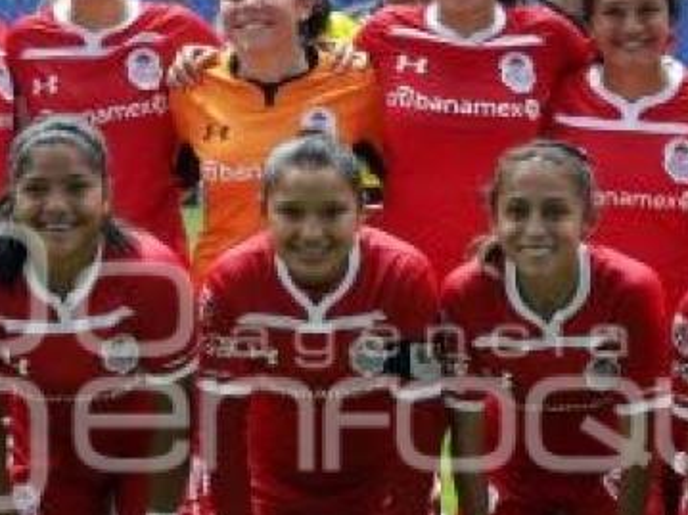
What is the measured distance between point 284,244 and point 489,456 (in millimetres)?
688

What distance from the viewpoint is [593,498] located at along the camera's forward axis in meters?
4.40

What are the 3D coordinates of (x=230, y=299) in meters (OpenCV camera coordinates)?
(-0.25, 0.09, 4.27)

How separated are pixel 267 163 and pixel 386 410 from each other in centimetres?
61

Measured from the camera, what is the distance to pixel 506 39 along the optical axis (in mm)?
4902

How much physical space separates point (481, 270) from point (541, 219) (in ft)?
0.71

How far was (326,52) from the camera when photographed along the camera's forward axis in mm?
4979

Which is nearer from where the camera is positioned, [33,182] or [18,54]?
[33,182]

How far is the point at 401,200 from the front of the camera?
4.95m

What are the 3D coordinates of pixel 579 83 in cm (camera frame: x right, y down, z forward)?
(59, -43, 489)

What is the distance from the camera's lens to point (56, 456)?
442 centimetres

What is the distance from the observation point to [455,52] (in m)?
4.90

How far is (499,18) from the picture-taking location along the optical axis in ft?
16.2

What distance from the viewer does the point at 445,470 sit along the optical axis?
8.86 meters

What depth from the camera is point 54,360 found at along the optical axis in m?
4.35

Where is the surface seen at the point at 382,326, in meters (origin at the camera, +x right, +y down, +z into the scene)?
(0.08, 0.15, 4.26)

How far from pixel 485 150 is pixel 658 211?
1.48ft

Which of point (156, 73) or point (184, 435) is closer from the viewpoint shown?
point (184, 435)

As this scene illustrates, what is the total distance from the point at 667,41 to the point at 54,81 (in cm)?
160

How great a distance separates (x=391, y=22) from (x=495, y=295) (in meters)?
0.99
